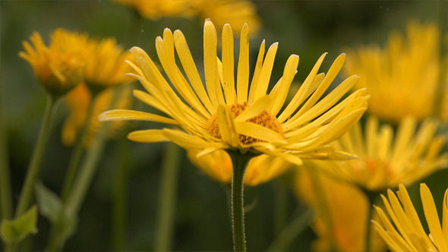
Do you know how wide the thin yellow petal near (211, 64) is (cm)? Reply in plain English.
Side to side, the width of the thin yellow petal near (211, 64) is about 0.3 cm.

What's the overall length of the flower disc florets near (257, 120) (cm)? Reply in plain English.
The estimate for the length of the flower disc florets near (257, 120) is 1.6 cm.

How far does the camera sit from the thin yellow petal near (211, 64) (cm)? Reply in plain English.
The thin yellow petal near (211, 64) is at a depth of 19.0 cm.

